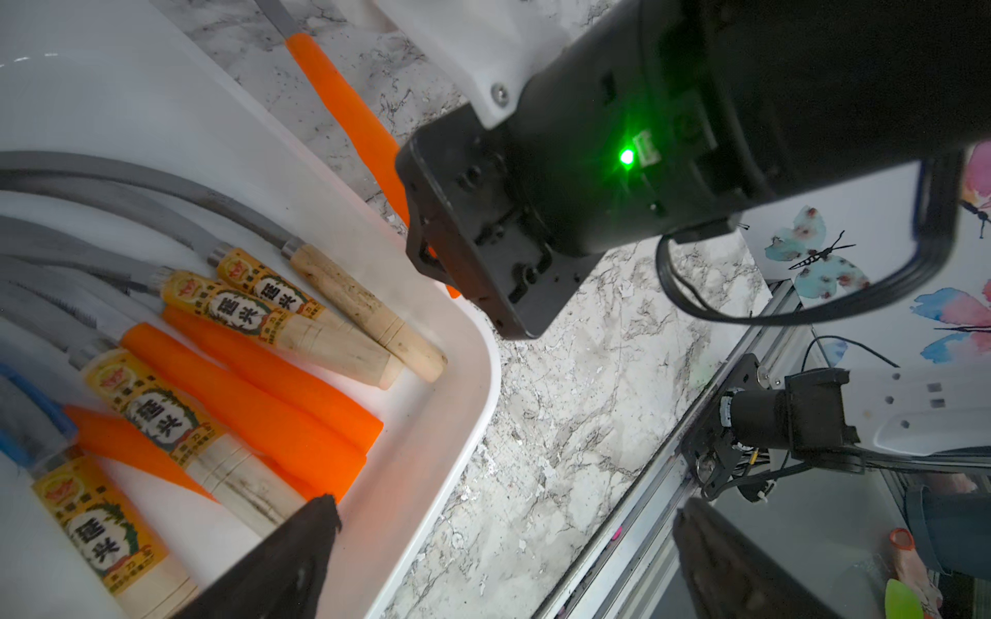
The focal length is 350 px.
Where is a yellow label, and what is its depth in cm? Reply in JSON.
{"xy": [163, 413], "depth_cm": 18.1}
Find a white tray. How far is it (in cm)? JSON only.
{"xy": [111, 86], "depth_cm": 22.3}
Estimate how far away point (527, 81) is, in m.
0.096
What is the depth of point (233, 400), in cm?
19.9
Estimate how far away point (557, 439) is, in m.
0.328
